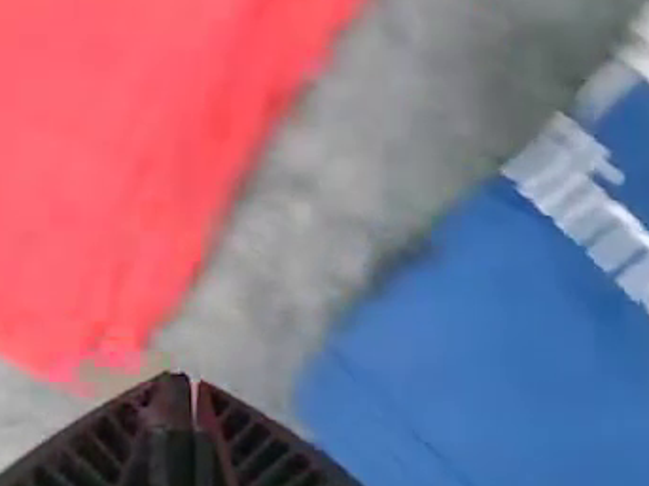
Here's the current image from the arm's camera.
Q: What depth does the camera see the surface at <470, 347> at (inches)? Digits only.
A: 8
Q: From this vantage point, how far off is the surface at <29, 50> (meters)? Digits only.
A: 0.19
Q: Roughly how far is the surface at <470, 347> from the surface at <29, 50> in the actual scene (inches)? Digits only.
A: 5
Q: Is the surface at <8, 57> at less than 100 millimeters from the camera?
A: no
